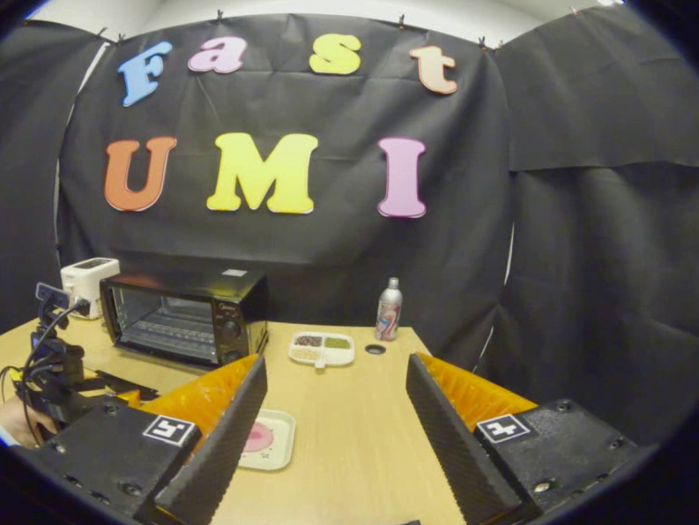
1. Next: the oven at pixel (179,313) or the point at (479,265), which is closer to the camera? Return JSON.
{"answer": "oven at pixel (179,313)"}
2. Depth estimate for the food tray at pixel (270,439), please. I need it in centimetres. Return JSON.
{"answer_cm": 35.2}
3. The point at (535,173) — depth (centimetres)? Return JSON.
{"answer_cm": 74.5}
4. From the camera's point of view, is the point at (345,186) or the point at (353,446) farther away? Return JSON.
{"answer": "point at (345,186)"}
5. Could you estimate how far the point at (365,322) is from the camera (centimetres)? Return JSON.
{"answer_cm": 93.2}
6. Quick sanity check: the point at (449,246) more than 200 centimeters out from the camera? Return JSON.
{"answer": false}
